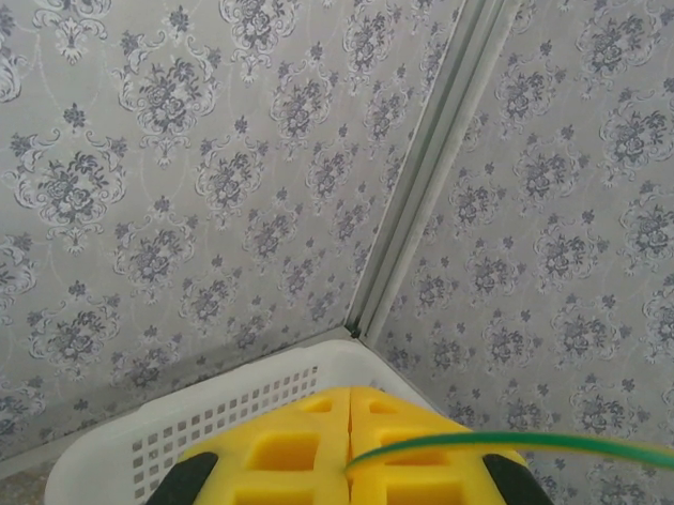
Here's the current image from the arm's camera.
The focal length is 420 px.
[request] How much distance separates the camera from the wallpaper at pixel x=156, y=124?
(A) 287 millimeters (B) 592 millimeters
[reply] A
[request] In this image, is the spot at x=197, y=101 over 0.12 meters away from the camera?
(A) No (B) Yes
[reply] B
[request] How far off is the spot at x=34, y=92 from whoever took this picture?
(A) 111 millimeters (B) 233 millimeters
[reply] B
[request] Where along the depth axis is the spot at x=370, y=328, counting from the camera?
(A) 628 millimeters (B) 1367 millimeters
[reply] A
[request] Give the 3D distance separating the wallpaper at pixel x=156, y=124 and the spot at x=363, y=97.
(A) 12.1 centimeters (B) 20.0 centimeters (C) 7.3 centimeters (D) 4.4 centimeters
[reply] B
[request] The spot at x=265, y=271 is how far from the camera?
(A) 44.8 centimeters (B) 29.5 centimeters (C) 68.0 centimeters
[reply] A
